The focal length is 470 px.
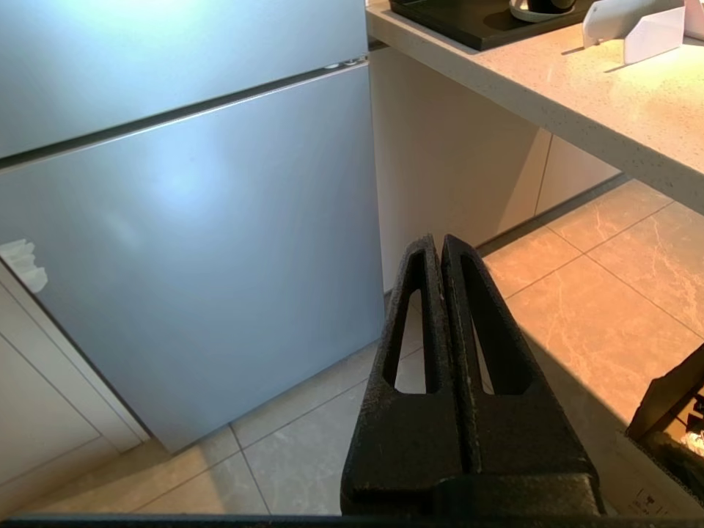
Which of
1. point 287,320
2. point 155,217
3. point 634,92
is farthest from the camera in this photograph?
point 287,320

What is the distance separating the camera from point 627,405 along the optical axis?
1126mm

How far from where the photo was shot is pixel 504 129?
1212mm

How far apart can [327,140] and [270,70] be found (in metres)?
0.16

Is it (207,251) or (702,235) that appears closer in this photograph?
(207,251)

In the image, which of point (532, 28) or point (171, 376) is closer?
point (532, 28)

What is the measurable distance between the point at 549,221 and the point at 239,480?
125.2 centimetres

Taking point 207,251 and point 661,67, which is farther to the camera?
point 207,251

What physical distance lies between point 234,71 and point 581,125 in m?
0.49

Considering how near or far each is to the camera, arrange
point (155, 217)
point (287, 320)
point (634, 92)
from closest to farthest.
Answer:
point (634, 92) < point (155, 217) < point (287, 320)

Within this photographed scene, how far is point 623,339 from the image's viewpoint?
4.135 feet

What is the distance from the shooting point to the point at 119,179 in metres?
0.73

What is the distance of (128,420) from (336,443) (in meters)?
0.48

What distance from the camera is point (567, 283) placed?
4.661ft

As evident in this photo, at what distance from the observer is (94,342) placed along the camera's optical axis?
0.87 m

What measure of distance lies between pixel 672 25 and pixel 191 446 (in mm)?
1268

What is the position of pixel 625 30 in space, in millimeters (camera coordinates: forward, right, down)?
(669, 407, -348)

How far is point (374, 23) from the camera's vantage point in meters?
0.82

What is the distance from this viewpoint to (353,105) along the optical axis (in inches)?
33.46

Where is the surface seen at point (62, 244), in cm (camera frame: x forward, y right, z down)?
(74.3, -42.1, -2.9)

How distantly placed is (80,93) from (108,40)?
7.6 cm

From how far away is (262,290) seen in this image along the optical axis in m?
0.99

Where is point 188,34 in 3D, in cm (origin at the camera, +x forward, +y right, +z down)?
(65.7, -21.6, -30.5)
